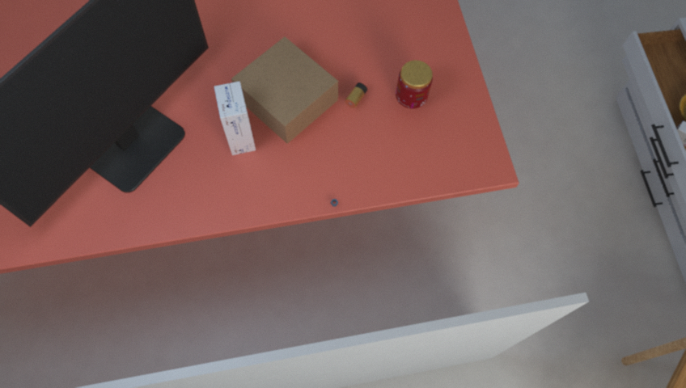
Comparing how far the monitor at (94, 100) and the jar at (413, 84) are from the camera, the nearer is the monitor.
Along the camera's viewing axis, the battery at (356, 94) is five feet out.
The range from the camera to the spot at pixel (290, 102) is five feet.
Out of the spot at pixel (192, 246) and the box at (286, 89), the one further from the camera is the spot at pixel (192, 246).
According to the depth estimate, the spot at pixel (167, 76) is five feet from the camera.
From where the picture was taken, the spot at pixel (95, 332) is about seven feet away.
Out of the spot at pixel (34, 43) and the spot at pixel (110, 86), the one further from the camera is the spot at pixel (34, 43).
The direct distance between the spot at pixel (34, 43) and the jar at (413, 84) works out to three feet.
